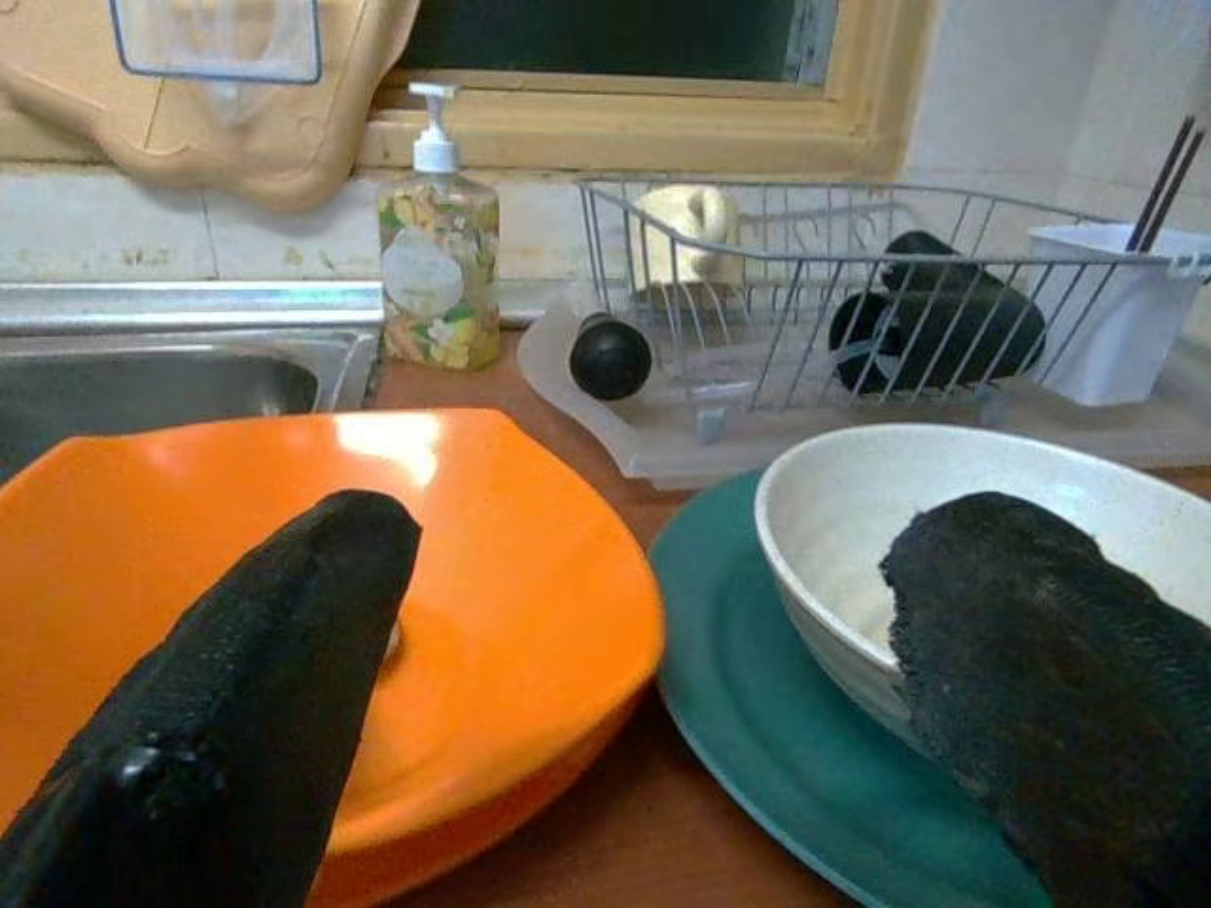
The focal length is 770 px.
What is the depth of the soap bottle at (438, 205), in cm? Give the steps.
Real size ≈ 17.5 cm
Edge pixels: (438, 86), (438, 366)
Size in the image = 366 - 86 = 280 px
Distance from the camera = focal length * real size / size in the image = 770 * 17.5 / 280 = 48.1 cm
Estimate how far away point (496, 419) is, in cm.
30.0
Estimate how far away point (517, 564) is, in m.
0.268
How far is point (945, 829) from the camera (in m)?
0.203
